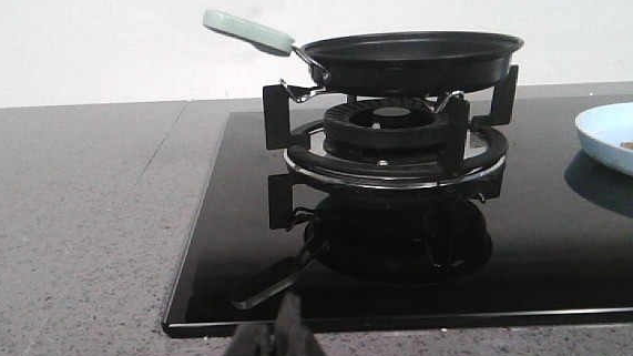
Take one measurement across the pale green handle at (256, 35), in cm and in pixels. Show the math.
Actual size: about 6.4 cm
Endpoints: (203, 17), (292, 48)
Size in pixels = sqrt((292 - 203)^2 + (48 - 17)^2) = 94 px
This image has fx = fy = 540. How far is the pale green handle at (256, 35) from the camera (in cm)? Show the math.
Depth = focal length * actual size / size in pixels = 540 * 6.4 / 94 = 36.8 cm
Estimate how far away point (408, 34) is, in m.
0.49
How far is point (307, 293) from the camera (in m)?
0.27
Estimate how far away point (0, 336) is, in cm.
25.5
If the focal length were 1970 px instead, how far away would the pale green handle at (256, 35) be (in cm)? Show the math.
Depth = focal length * actual size / size in pixels = 1970 * 6.4 / 94 = 134.1 cm
